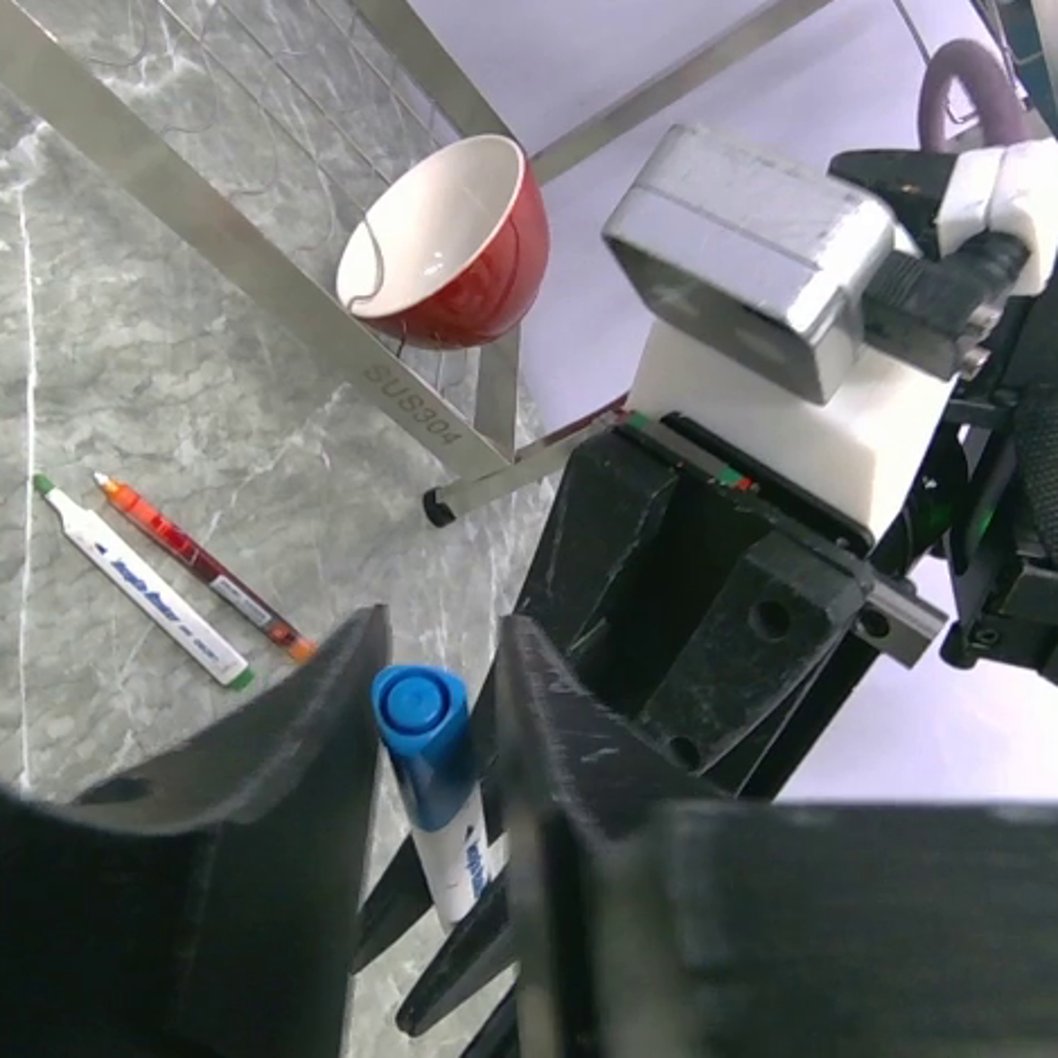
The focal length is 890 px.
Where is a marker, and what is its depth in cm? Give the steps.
Position in the image: (82, 522)
Endpoints: (35, 479), (244, 685)
Apparent size = √((244 - 35)² + (685 - 479)²) = 293 px
Actual size ≈ 11.0 cm
Distance from the camera = focal length · actual size / apparent size = 890 · 11.0 / 293 = 33.4 cm
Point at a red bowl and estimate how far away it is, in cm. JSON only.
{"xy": [463, 233], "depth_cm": 46.5}
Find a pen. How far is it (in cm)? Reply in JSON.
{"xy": [152, 522], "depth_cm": 34.6}
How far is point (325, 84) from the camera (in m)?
0.578
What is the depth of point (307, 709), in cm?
9.9
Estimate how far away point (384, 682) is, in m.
0.114
